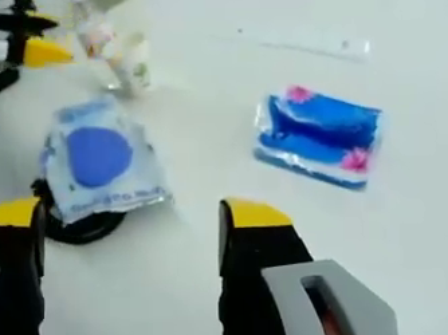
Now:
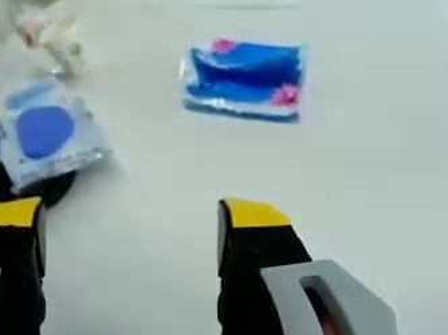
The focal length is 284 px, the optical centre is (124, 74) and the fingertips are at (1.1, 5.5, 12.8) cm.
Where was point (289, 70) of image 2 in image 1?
[363, 134]
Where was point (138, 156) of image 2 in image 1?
[200, 203]
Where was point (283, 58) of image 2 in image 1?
[361, 122]
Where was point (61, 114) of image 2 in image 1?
[117, 140]
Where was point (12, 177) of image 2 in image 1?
[59, 204]
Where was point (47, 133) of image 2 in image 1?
[102, 160]
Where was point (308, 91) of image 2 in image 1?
[382, 159]
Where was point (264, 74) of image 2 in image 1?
[340, 135]
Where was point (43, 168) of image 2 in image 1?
[98, 202]
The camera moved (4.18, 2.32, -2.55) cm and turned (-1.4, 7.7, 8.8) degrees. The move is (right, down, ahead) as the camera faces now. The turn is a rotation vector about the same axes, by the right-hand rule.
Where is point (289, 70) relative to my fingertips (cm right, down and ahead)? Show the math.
Same point in image 1: (363, 134)
Lens distortion: too large to triangulate
Estimated depth: about 24.8 cm
Right of the camera: about 16.3 cm
Down from the camera: about -0.4 cm
Offset = (right, down, depth) - fingertips = (16.3, -0.4, 24.8) - (1.1, 5.5, 12.8) = (15.2, -5.9, 12.0) cm
Between the fingers? no
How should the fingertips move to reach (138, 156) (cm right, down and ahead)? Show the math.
Same point in image 1: (200, 203)
Lens distortion: too large to triangulate
Estimated depth: about 28.1 cm
Right of the camera: about 1.5 cm
Down from the camera: about 8.4 cm
Offset = (right, down, depth) - fingertips = (1.5, 8.4, 28.1) - (1.1, 5.5, 12.8) = (0.4, 2.9, 15.3) cm
Between the fingers? no
